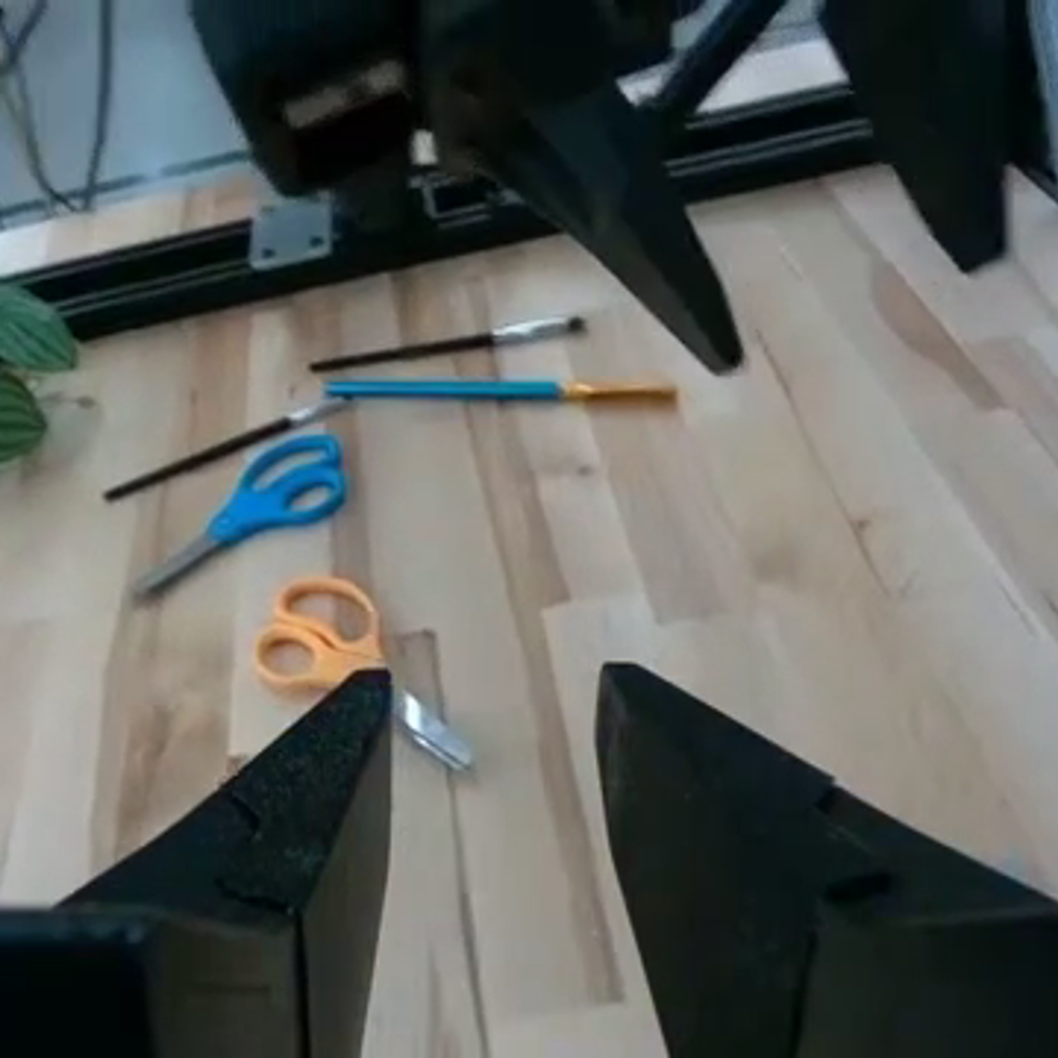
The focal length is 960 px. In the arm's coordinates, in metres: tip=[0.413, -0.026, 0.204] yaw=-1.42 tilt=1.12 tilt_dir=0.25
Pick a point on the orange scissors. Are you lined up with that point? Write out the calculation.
Orange scissors: pixel (318, 636)
Spot straight below the gripper: below the image
Gap right in the image ≈ -0.092 m
Gap up in the image ≈ 0.184 m
Image right, in the arm's axes = (cos(yaw), sin(yaw)) = (cos(-1.42), sin(-1.42)) = (0.150, -0.989)
Image up, in the arm's axes = (-sin(yaw), cos(yaw)) = (0.989, 0.150)
Move = gap right * image right + gap up * image up = -0.092 * (0.150, -0.989) + 0.184 * (0.989, 0.150) = (0.168, 0.119) m
New position = tip + move = (0.413, -0.026) + (0.168, 0.119) = (0.581, 0.093) m
Length of the move = sqrt(0.168^2 + 0.119^2) = 0.206 m
Lined up (within 0.02 m)? 0.206 >= 0.02, so no
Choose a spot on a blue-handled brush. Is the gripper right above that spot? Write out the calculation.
Blue-handled brush: pixel (474, 389)
Spot straight below the gripper: below the image
Gap right in the image ≈ -0.020 m
Gap up in the image ≈ 0.330 m
Image right, in the arm's axes = (cos(yaw), sin(yaw)) = (cos(-1.42), sin(-1.42)) = (0.150, -0.989)
Image up, in the arm's axes = (-sin(yaw), cos(yaw)) = (0.989, 0.150)
Move = gap right * image right + gap up * image up = -0.020 * (0.150, -0.989) + 0.330 * (0.989, 0.150) = (0.323, 0.069) m
New position = tip + move = (0.413, -0.026) + (0.323, 0.069) = (0.736, 0.043) m
Length of the move = sqrt(0.323^2 + 0.069^2) = 0.330 m
Lined up (within 0.02 m)? 0.330 >= 0.02, so no
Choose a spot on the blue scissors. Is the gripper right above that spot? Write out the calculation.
Blue scissors: pixel (257, 506)
Spot straight below the gripper: below the image
Gap right in the image ≈ -0.129 m
Gap up in the image ≈ 0.265 m
Image right, in the arm's axes = (cos(yaw), sin(yaw)) = (cos(-1.42), sin(-1.42)) = (0.150, -0.989)
Image up, in the arm's axes = (-sin(yaw), cos(yaw)) = (0.989, 0.150)
Move = gap right * image right + gap up * image up = -0.129 * (0.150, -0.989) + 0.265 * (0.989, 0.150) = (0.243, 0.167) m
New position = tip + move = (0.413, -0.026) + (0.243, 0.167) = (0.656, 0.141) m
Length of the move = sqrt(0.243^2 + 0.167^2) = 0.295 m
Lined up (within 0.02 m)? 0.295 >= 0.02, so no
